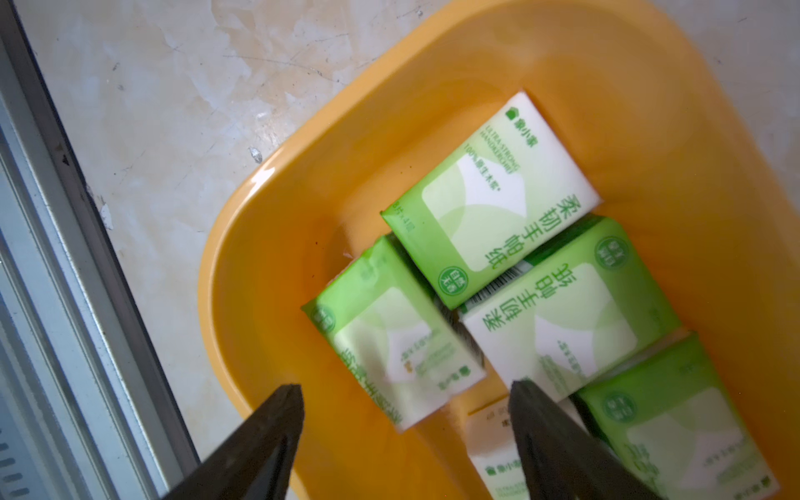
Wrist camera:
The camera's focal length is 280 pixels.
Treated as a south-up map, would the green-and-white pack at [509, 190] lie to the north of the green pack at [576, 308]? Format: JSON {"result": "no"}
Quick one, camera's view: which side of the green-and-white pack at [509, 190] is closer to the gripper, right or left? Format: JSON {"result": "left"}
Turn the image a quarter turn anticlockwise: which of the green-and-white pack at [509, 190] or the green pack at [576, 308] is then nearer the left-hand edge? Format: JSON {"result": "the green-and-white pack"}
